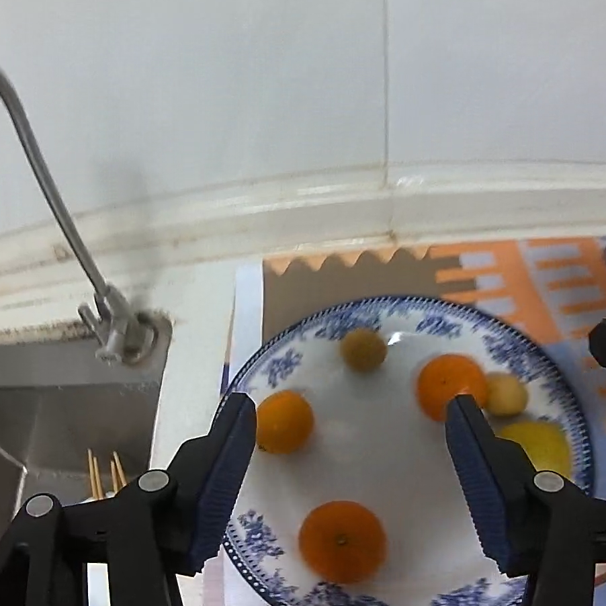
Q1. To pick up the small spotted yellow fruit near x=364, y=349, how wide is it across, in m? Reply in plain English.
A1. 0.028 m, roughly.

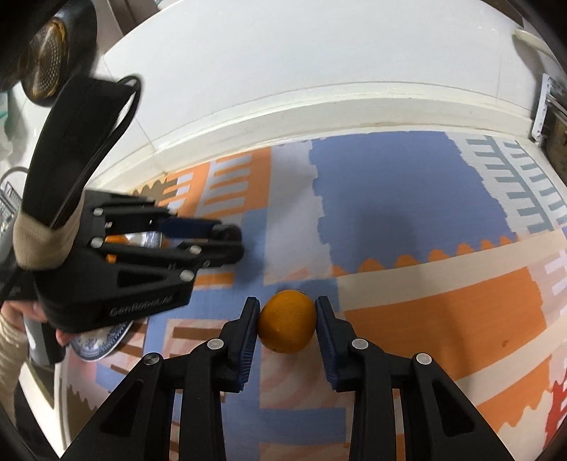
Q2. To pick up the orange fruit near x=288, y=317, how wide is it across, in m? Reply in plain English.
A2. 0.029 m, roughly.

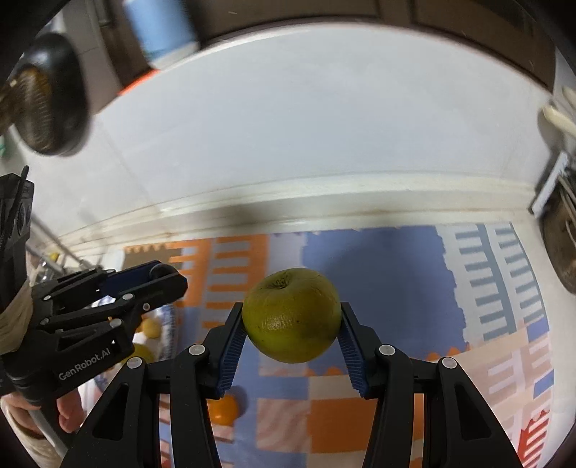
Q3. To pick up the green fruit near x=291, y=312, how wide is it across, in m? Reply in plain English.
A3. 0.047 m, roughly.

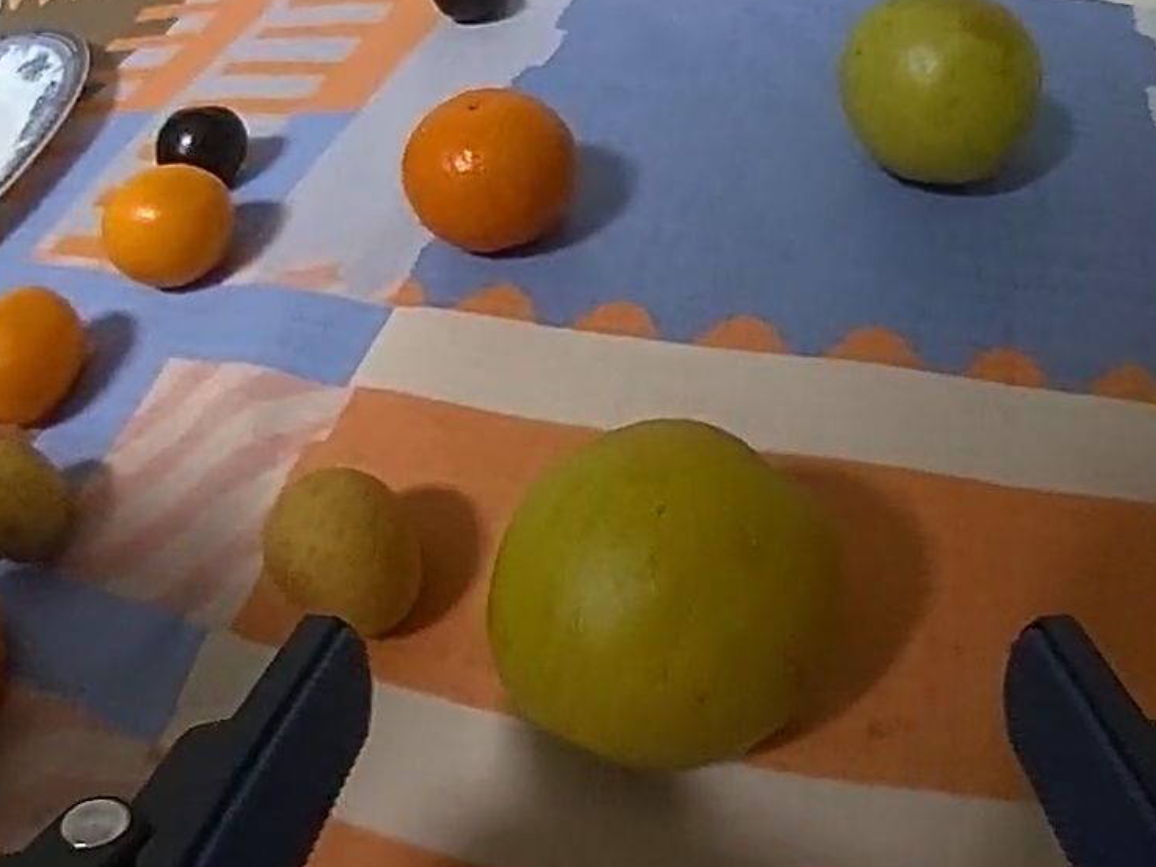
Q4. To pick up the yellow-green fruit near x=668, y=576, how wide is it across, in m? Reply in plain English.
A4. 0.044 m, roughly.

